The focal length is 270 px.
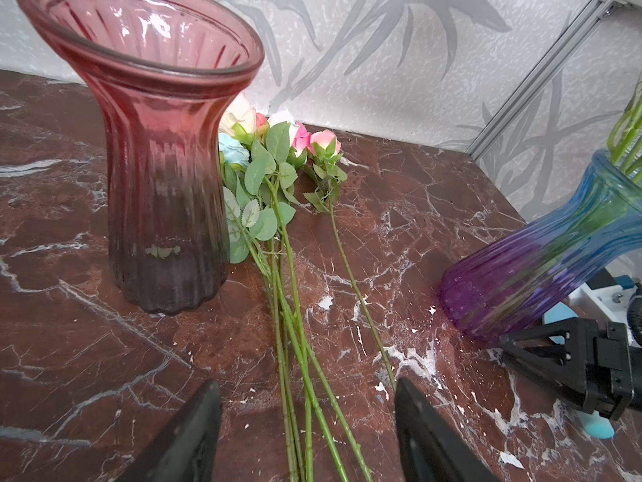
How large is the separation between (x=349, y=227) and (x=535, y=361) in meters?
0.261

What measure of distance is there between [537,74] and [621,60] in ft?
0.442

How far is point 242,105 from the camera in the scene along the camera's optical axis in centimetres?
34.5

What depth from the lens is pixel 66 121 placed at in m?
0.339

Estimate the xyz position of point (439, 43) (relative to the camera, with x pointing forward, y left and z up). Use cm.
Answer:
(56.4, -24.1, 37.6)

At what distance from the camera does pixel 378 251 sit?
409 millimetres

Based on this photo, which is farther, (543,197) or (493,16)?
(543,197)

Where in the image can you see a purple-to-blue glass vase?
[548, 267]

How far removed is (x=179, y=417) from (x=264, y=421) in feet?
0.618

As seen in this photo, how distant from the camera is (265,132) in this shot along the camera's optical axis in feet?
1.205

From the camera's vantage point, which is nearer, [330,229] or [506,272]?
[506,272]

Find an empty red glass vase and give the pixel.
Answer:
[165, 167]

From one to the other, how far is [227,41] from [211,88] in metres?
0.062

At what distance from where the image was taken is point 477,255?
365 mm

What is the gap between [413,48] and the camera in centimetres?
55.4

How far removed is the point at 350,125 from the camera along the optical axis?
0.638 metres

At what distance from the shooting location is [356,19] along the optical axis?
483mm

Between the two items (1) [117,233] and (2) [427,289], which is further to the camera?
(2) [427,289]

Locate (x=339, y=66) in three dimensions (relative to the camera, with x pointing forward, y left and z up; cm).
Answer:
(53.3, -3.5, 32.1)
